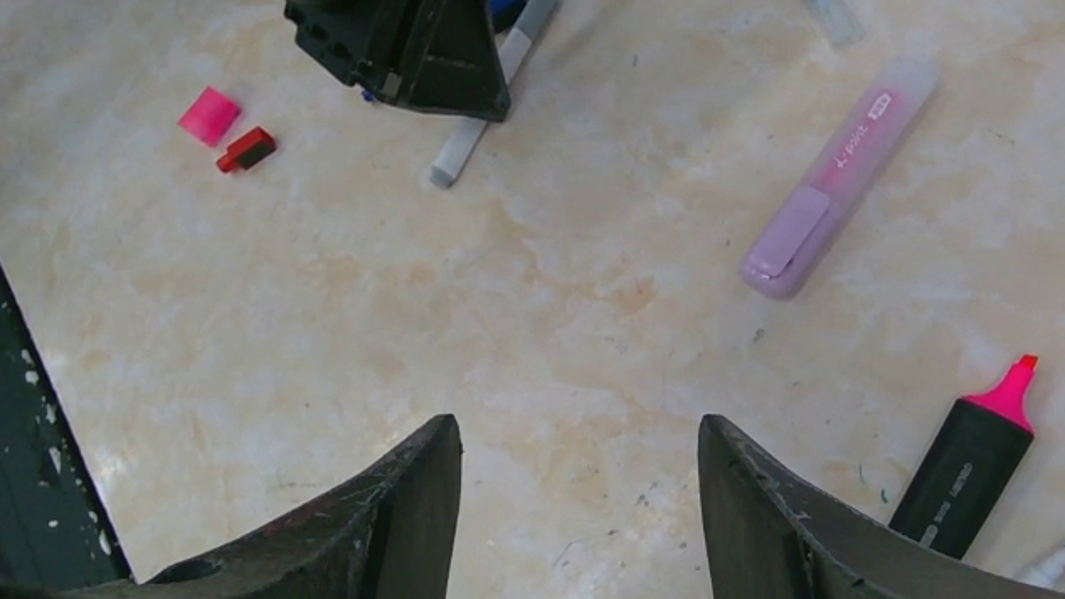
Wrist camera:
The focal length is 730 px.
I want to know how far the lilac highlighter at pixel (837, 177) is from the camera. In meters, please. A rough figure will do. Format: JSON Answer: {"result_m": 0.30}
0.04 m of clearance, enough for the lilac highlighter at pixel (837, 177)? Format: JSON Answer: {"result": true}
